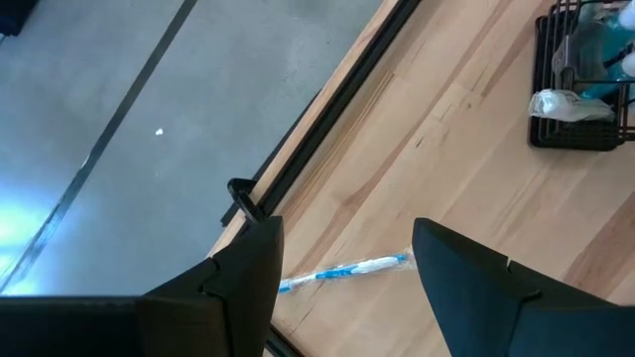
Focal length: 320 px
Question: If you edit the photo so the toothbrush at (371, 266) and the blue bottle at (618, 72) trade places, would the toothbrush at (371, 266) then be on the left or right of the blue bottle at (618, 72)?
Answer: Right.

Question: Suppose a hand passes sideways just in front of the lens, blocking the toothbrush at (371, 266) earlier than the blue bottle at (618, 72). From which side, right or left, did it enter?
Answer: Left.

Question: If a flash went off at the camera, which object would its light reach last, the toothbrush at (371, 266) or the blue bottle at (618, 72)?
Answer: The toothbrush.

